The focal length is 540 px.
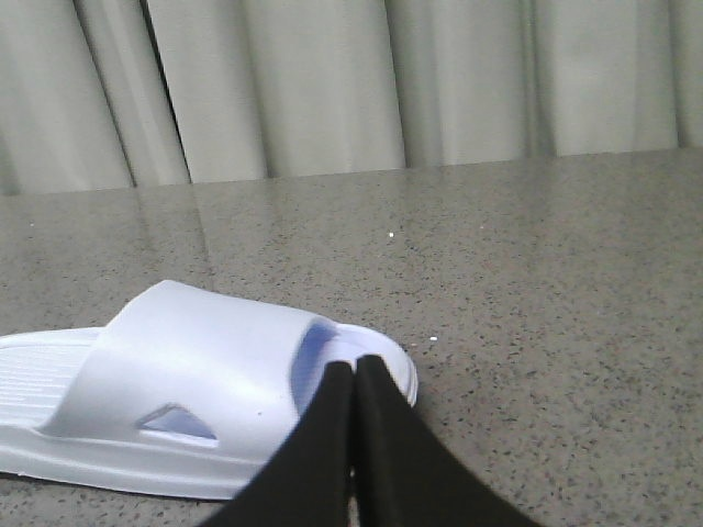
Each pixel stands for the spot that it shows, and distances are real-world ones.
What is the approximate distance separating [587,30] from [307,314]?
47.9 centimetres

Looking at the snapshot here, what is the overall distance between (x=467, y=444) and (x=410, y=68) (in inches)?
18.66

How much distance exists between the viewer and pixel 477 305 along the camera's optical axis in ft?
1.068

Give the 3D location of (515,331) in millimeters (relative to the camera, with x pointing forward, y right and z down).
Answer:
(296, 88, 43)

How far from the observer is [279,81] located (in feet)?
2.079

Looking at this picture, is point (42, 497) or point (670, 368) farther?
point (670, 368)

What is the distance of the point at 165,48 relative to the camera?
606 mm

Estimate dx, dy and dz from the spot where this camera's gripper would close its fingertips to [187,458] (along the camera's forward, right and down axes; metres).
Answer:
(0.088, -0.065, 0.046)

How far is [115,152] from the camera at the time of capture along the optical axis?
670mm

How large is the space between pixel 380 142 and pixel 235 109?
0.568 ft

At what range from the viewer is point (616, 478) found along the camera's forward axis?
20.0 centimetres

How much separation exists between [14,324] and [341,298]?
0.222 meters

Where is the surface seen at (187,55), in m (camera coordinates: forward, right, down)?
(0.607, -0.189, -0.221)

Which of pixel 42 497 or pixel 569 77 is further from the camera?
pixel 569 77

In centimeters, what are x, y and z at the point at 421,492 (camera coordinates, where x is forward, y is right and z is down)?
(6.7, 0.8, 3.0)

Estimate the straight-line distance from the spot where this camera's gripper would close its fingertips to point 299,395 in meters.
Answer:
0.101

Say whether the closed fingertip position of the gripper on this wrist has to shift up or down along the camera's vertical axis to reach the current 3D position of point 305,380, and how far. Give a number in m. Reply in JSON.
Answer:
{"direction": "down", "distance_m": 0.023}

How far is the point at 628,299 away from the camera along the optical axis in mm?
314

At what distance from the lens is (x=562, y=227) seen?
422 mm

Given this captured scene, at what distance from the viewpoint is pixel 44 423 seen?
213mm

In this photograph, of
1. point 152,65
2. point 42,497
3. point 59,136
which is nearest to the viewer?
point 42,497

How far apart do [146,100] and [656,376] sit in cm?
59.0

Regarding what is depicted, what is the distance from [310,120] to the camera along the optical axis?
2.100 feet

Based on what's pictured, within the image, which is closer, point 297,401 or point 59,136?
point 297,401

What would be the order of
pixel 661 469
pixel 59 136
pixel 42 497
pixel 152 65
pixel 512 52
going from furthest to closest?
pixel 59 136 → pixel 152 65 → pixel 512 52 → pixel 42 497 → pixel 661 469

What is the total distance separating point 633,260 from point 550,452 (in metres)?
0.194

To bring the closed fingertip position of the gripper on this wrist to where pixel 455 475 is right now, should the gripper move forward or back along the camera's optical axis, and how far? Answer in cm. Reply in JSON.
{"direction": "back", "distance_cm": 4.6}
